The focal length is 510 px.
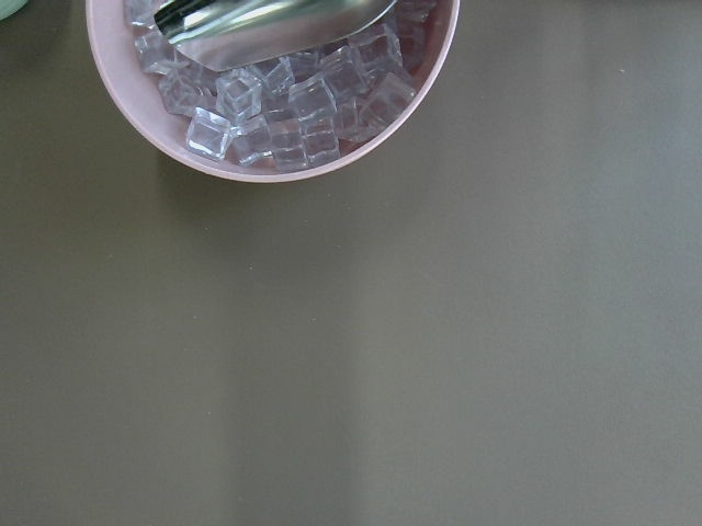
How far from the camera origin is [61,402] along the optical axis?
0.37 m

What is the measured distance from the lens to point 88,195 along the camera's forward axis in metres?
0.37

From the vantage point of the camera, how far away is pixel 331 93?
0.985 ft

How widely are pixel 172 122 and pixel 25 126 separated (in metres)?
0.15

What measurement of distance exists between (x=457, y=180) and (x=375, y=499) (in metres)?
0.23

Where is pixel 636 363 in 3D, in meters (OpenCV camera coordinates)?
(0.187, 0.067, 0.333)

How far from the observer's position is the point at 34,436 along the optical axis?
374 mm

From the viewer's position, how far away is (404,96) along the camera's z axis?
0.28 m

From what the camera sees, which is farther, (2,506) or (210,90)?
(2,506)

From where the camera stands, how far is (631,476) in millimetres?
334

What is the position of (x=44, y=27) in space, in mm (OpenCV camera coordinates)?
(-228, -173, 374)

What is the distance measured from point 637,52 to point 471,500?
319mm

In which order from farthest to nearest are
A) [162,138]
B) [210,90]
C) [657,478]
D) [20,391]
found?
[20,391] > [657,478] > [210,90] > [162,138]

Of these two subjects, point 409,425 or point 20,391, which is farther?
point 20,391

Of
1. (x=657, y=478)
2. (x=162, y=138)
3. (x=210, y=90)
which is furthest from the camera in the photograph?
(x=657, y=478)

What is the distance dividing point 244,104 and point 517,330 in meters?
0.23

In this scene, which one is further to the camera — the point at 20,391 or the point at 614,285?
the point at 20,391

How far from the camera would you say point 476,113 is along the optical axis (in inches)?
13.50

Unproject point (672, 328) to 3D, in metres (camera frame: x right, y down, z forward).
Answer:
(0.210, 0.044, 0.331)

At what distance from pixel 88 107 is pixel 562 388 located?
0.39 metres

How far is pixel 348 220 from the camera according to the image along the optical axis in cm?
35.2

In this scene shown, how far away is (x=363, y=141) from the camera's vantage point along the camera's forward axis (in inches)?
11.57

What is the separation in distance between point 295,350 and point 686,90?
1.025 ft
